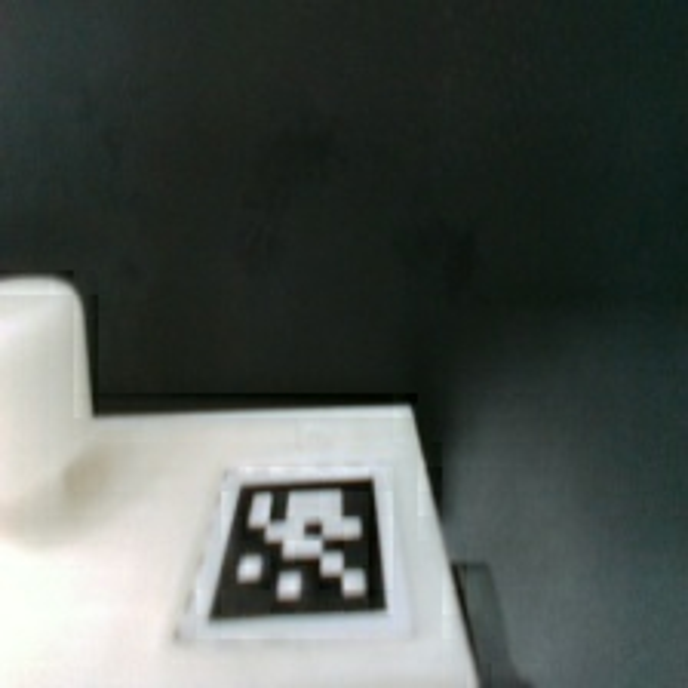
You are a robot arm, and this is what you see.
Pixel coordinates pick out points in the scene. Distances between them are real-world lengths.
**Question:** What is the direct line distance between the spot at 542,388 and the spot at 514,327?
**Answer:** 0.4 in.

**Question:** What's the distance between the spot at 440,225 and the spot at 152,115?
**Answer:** 2.0 in.

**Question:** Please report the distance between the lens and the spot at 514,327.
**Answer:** 3.6 in.

